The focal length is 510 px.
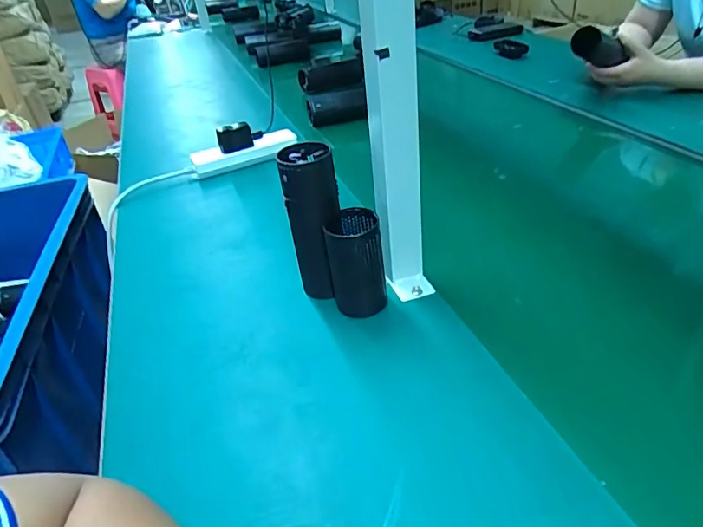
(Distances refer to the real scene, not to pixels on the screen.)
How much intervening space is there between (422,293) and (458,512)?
24.3 cm

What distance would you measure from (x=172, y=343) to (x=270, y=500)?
224mm

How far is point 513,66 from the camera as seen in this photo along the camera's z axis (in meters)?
1.315

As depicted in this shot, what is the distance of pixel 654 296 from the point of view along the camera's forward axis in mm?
1115

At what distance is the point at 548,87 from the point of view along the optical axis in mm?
1135

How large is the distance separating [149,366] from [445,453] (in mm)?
301

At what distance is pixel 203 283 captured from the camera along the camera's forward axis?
624mm

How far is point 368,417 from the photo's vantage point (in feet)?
1.399

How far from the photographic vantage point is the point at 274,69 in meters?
1.538

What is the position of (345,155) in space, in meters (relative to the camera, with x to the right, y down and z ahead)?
(-0.012, -0.223, 1.063)

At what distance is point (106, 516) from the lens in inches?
10.93

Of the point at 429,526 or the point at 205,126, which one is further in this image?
the point at 205,126

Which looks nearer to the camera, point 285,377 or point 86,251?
point 285,377

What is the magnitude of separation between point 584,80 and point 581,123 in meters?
0.093

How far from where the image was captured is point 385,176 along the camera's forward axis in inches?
19.90

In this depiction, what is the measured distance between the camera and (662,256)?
112.6 cm

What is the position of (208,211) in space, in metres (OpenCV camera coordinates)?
(-0.213, -0.077, 0.769)

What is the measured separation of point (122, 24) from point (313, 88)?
161.5 centimetres

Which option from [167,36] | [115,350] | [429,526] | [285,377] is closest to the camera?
[429,526]

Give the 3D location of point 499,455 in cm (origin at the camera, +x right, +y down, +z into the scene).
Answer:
(10.9, 14.1, 37.7)

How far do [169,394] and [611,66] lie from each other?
3.076 ft

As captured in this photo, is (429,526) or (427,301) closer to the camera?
(429,526)

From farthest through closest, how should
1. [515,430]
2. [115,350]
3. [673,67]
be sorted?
1. [673,67]
2. [115,350]
3. [515,430]
